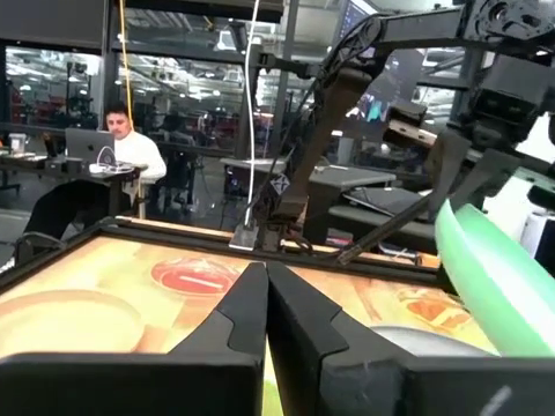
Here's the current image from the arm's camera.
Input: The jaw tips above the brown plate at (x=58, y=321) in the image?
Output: Yes
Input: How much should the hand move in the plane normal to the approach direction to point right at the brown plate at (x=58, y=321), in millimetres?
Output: 226 millimetres left / 236 millimetres down
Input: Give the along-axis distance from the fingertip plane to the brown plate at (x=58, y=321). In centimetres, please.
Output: Approx. 29.9 centimetres
